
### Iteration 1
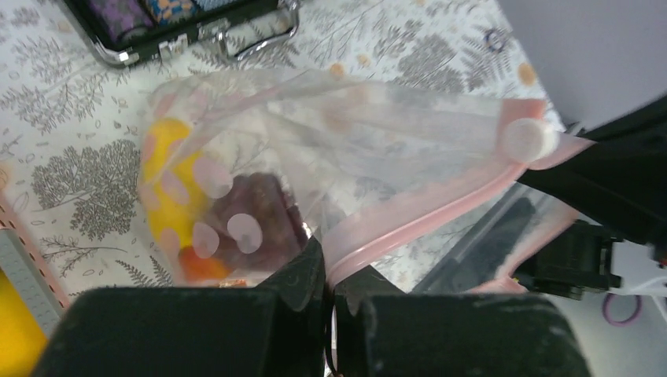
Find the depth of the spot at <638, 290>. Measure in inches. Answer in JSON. {"estimate_in": 13.1}
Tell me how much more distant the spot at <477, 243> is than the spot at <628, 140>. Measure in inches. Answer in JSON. {"estimate_in": 12.4}
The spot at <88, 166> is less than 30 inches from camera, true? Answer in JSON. {"estimate": true}
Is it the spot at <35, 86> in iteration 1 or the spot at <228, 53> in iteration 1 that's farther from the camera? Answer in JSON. {"estimate": "spot at <228, 53> in iteration 1"}

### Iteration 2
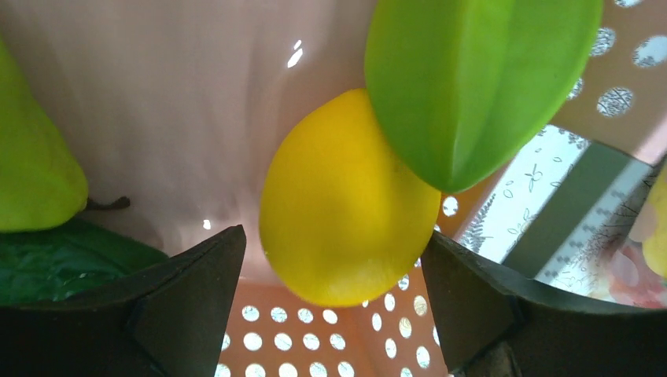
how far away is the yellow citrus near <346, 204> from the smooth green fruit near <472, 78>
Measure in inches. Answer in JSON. {"estimate_in": 2.1}
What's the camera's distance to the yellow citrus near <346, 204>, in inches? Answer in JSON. {"estimate_in": 4.5}
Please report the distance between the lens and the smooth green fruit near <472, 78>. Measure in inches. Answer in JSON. {"estimate_in": 3.2}

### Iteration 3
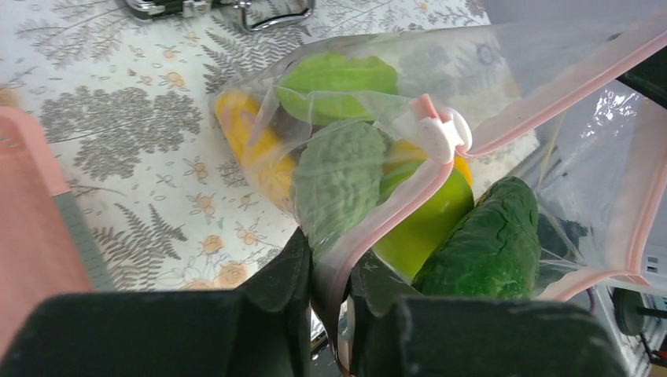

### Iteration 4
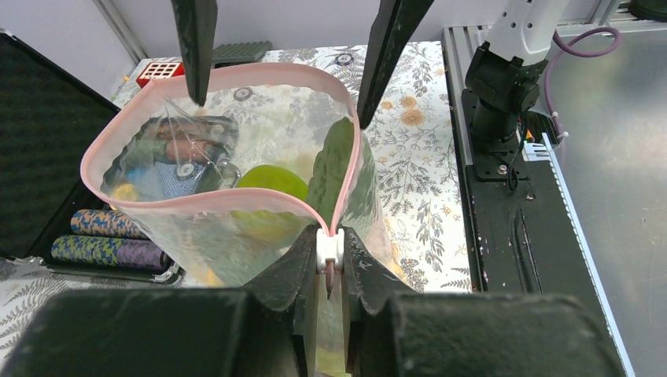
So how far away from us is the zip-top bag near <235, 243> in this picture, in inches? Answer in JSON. {"estimate_in": 6.5}
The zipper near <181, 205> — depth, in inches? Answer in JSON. {"estimate_in": 5.8}

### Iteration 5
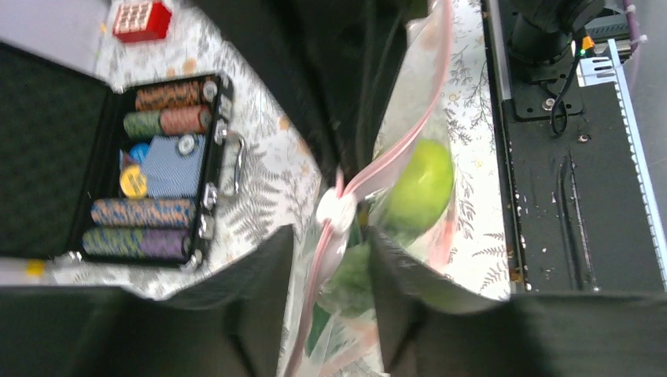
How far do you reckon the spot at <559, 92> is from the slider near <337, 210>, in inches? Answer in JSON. {"estimate_in": 15.5}
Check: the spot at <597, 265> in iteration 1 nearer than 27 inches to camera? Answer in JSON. {"estimate": true}
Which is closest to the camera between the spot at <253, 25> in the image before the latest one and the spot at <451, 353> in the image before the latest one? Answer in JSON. {"estimate": "spot at <451, 353> in the image before the latest one"}
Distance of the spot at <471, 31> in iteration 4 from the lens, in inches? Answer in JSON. {"estimate_in": 27.9}
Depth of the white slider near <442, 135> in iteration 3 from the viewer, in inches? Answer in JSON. {"estimate_in": 4.1}
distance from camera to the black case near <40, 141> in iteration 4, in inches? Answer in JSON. {"estimate_in": 20.4}
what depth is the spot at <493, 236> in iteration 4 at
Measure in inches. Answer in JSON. {"estimate_in": 17.4}
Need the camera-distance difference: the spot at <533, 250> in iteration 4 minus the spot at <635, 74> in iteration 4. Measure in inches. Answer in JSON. {"estimate_in": -6.0}
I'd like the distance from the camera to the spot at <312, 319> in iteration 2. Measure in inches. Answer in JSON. {"estimate_in": 7.1}
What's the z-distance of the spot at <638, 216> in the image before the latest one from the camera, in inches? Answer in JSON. {"estimate_in": 17.0}
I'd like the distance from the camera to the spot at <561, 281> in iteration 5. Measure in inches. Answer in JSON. {"estimate_in": 13.8}
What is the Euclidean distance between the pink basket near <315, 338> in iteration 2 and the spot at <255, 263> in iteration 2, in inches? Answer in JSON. {"estimate_in": 1.9}
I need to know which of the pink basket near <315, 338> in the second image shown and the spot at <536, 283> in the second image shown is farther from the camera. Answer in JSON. {"estimate": "pink basket near <315, 338> in the second image shown"}
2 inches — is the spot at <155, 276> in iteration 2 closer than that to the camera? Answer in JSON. {"estimate": false}
